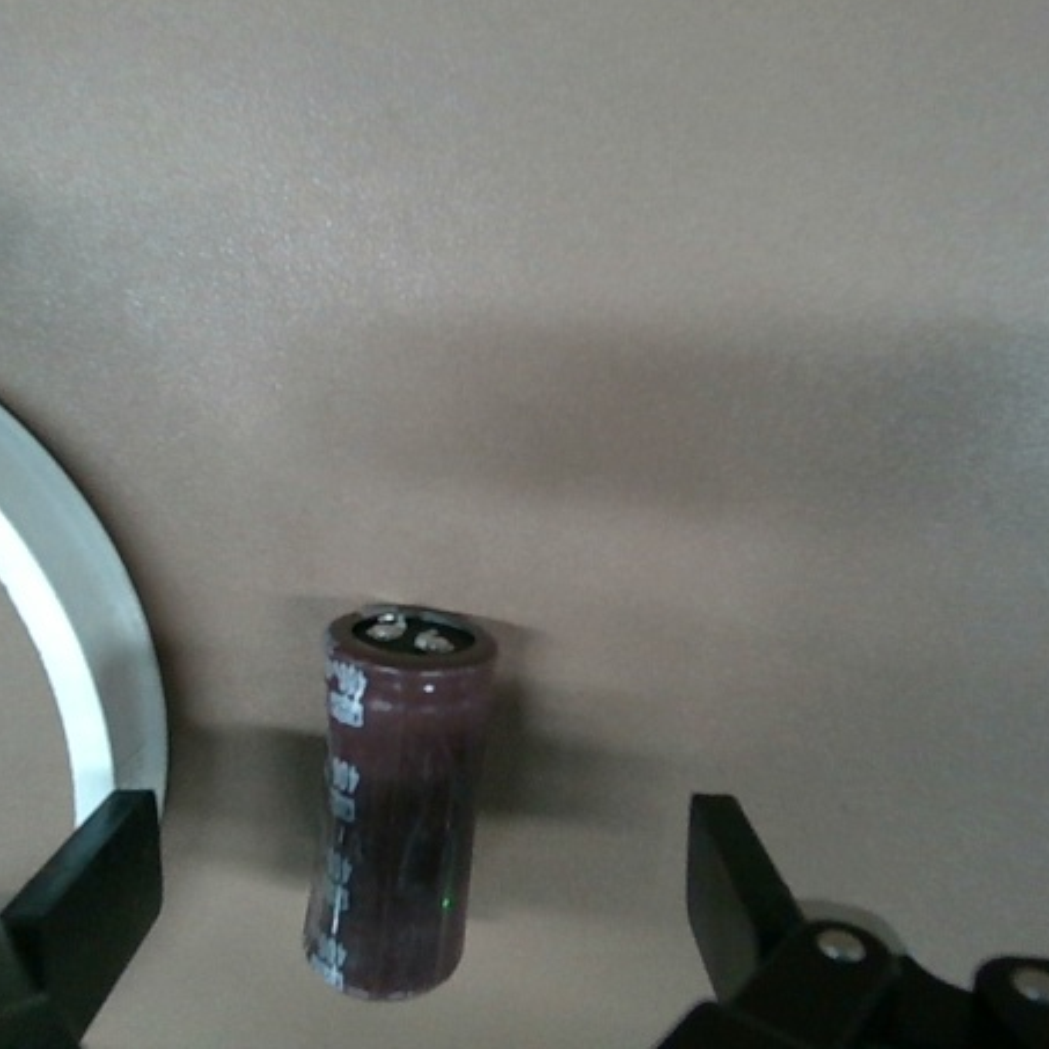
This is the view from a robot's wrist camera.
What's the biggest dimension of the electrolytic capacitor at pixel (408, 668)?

Around 0.066 m, longest side.

